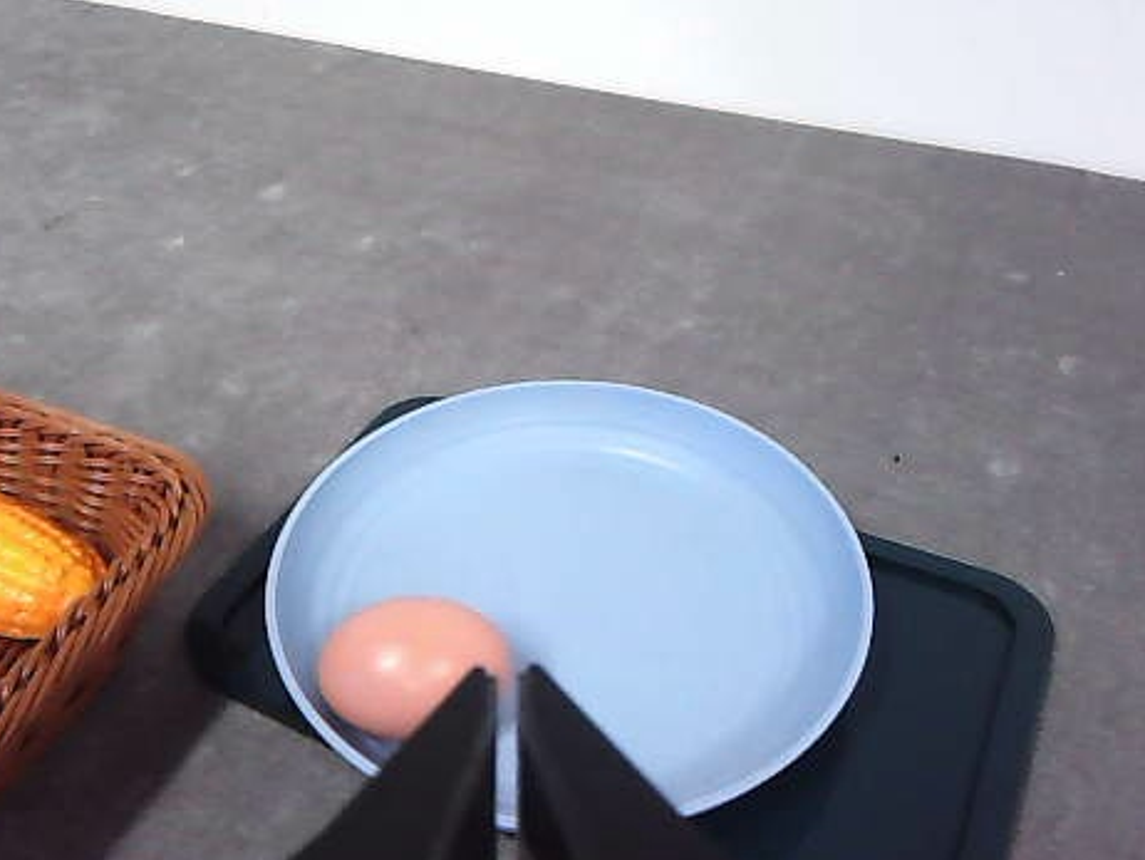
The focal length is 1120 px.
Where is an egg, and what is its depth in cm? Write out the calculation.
Pixel: (395, 658)
Opposite edges: (330, 703), (484, 617)
Size in the image = √((484 − 330)² + (703 − 617)²) = 176 px
Physical size ≈ 5.3 cm
Depth = focal length × physical size / size in the image = 1120 × 5.3 / 176 = 33.7 cm
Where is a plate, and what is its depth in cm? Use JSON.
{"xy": [655, 551], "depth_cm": 41.1}
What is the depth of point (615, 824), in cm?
8.7
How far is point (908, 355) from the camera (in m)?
0.515
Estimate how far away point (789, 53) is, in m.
0.682
